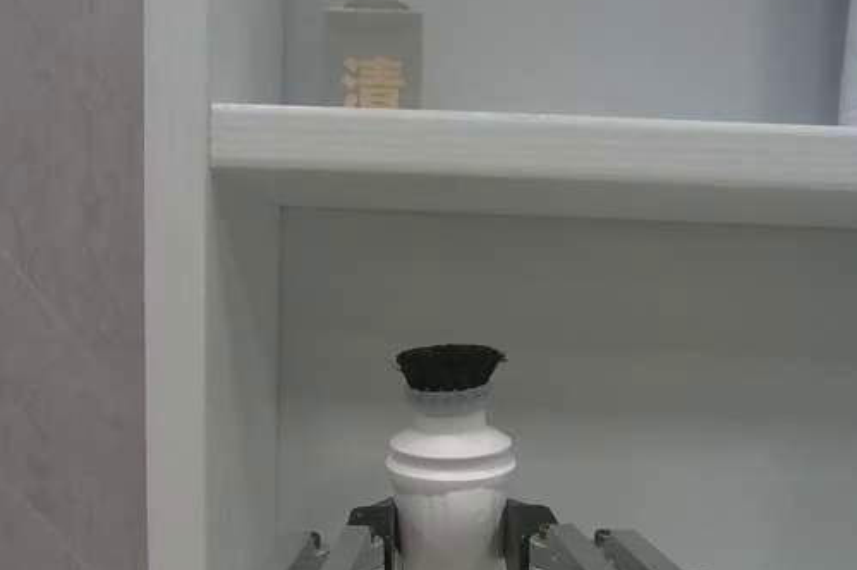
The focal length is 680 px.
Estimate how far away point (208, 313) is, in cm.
19.1
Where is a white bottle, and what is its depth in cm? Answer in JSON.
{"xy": [450, 479], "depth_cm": 20.9}
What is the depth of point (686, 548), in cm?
29.0
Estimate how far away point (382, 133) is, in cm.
18.1
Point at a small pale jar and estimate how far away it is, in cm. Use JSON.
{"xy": [373, 59], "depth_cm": 21.4}
